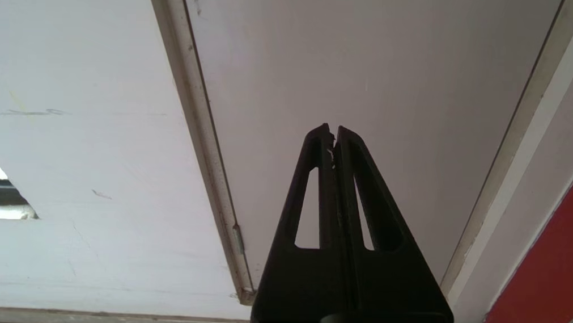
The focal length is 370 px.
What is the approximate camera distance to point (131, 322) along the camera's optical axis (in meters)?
1.173

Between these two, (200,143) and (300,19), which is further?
(200,143)

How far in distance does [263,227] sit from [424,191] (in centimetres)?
35.7

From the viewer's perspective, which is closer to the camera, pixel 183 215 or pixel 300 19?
pixel 300 19

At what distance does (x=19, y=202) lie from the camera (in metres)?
0.876

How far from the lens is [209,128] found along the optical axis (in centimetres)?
66.2

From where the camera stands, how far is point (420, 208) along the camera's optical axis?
2.472 ft

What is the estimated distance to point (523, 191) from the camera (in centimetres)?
64.9

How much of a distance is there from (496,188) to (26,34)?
0.825 meters

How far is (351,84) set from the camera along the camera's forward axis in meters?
0.573

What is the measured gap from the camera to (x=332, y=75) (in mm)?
565

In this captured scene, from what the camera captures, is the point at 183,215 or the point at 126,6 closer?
the point at 126,6

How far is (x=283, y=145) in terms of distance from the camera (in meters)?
0.671

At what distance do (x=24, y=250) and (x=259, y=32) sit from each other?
859 millimetres

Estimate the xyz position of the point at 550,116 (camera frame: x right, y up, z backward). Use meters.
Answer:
(0.402, 0.068, -0.544)

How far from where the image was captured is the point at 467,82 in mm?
552

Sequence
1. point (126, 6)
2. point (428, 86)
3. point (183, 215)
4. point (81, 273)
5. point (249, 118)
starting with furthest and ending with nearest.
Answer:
point (81, 273) > point (183, 215) > point (249, 118) > point (428, 86) > point (126, 6)

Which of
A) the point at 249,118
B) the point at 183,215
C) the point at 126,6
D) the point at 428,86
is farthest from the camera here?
the point at 183,215

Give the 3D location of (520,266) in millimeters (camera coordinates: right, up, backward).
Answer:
(509, -228, -787)

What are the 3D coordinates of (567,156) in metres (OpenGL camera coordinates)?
(0.461, 0.007, -0.587)

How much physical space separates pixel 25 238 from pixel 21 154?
0.313 meters

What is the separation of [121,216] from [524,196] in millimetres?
808

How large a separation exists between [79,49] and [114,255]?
22.13 inches
